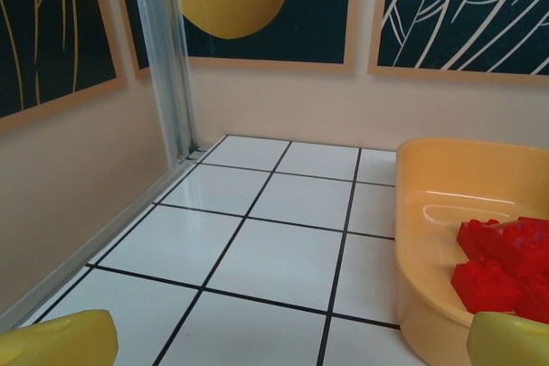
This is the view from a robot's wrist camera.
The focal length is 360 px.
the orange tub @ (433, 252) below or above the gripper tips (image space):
above
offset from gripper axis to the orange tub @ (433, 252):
124 mm to the right, 106 mm down
